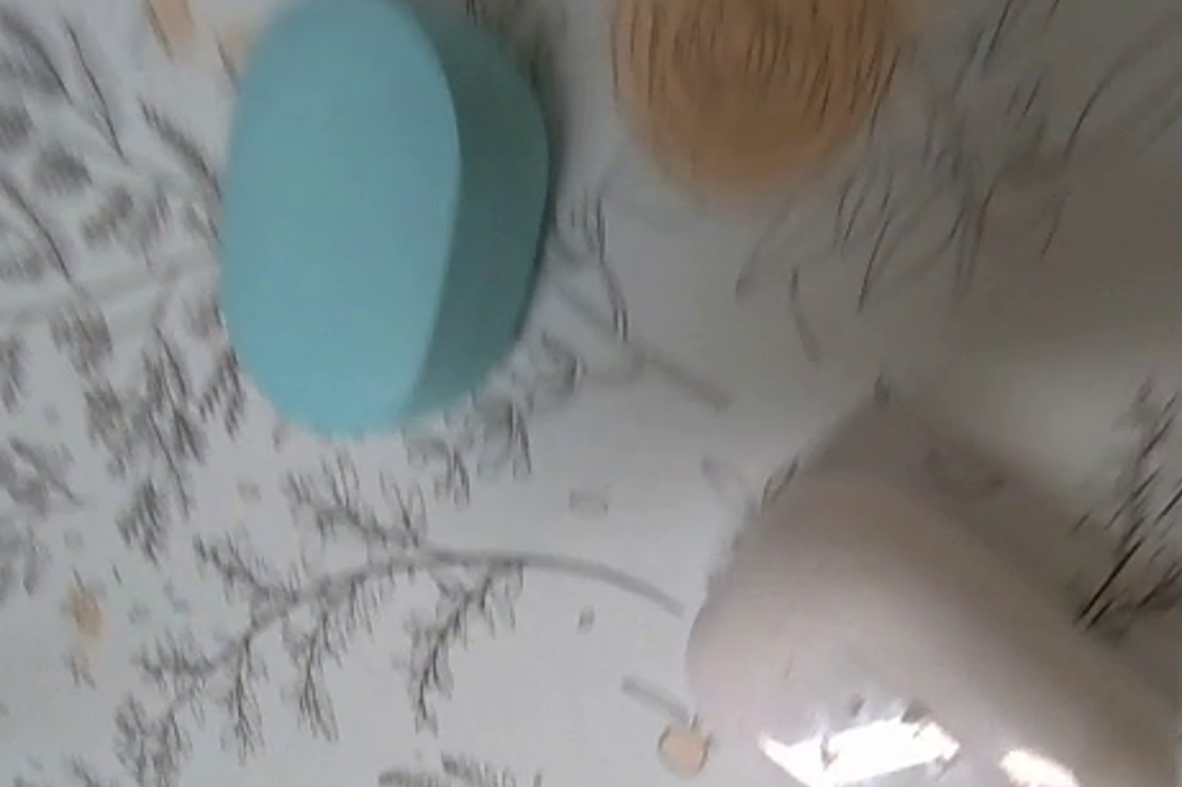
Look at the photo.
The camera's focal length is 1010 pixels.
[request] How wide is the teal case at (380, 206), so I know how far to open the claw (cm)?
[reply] The physical width of the teal case at (380, 206) comes out to 4.5 centimetres.
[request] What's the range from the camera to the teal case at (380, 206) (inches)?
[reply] The z-distance from the camera to the teal case at (380, 206) is 4.9 inches.
